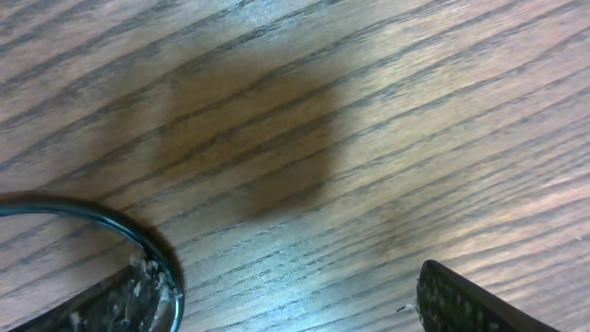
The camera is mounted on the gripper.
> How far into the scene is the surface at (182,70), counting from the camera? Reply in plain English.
The surface at (182,70) sits about 81 mm away.
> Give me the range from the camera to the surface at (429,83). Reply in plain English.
Roughly 93 mm from the viewpoint.
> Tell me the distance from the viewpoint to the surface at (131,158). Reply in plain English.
Estimated at 86 mm.
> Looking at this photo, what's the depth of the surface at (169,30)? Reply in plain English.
78 mm.
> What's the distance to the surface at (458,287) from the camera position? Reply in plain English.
Around 75 mm.
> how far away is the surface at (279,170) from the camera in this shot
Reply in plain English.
It's about 93 mm away.
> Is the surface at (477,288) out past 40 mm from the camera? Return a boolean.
True
